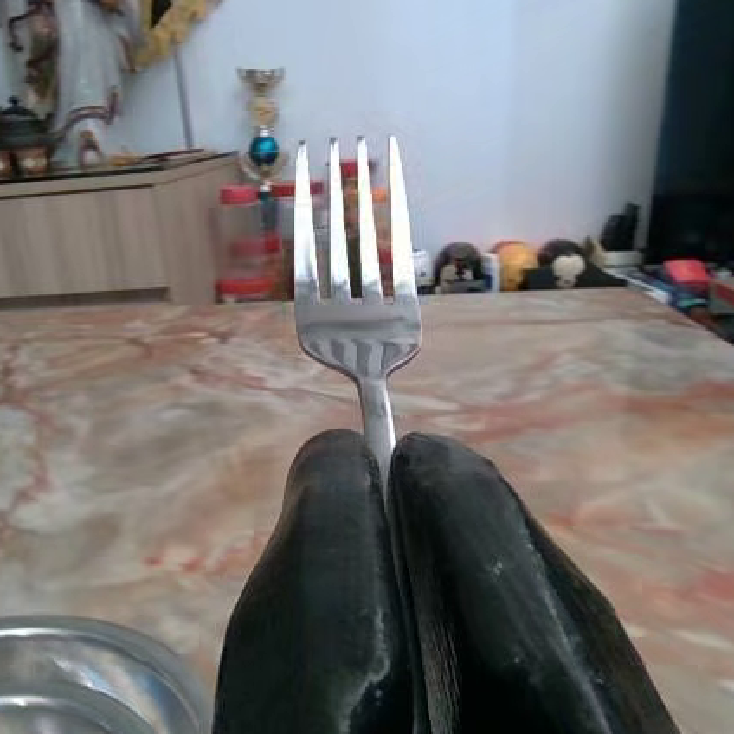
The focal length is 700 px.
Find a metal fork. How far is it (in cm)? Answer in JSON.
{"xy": [366, 338], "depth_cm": 12.6}
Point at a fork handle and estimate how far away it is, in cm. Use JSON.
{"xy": [373, 390], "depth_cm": 11.9}
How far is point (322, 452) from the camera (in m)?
0.091
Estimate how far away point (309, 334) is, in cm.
13.0
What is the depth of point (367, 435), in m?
0.111
